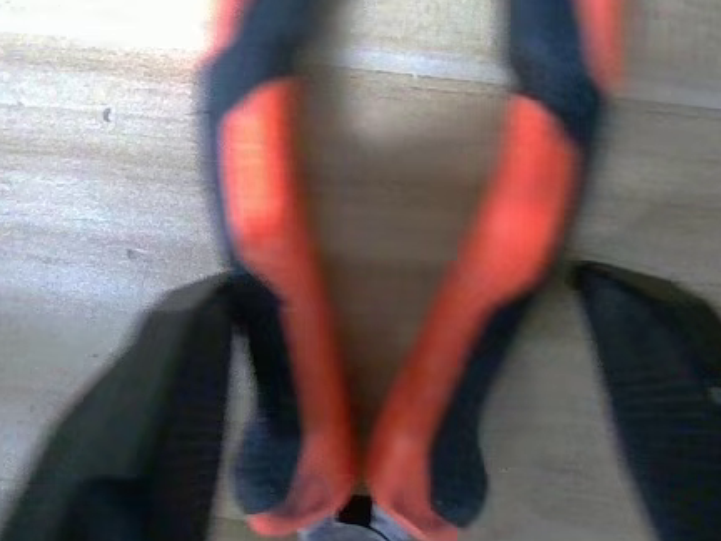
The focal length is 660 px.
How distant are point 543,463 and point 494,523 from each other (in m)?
0.01

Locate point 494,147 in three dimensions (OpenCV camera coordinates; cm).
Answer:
(2.1, -1.9, 10.0)

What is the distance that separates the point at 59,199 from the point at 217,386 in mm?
42

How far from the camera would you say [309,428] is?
0.10 meters

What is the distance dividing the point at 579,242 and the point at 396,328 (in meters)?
0.03

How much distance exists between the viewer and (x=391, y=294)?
4.15 inches

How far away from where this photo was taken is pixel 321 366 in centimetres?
9.5

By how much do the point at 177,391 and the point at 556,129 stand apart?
5.9cm

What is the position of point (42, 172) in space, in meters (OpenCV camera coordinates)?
(-0.051, -0.016, 0.103)

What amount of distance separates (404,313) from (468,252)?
0.054 feet

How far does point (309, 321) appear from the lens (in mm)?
93

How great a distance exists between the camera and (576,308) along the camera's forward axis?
0.11m

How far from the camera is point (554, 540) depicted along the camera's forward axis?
0.374 ft

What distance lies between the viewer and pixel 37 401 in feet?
0.37

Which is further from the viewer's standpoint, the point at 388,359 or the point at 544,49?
the point at 388,359

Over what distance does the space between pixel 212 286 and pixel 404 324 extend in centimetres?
3.2

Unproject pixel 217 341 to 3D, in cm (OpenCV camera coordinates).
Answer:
(-2.0, 1.0, 9.0)

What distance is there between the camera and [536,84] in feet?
0.29

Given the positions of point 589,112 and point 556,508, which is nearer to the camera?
point 589,112

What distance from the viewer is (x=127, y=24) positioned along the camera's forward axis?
9.8cm

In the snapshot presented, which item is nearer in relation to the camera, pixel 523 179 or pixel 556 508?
pixel 523 179
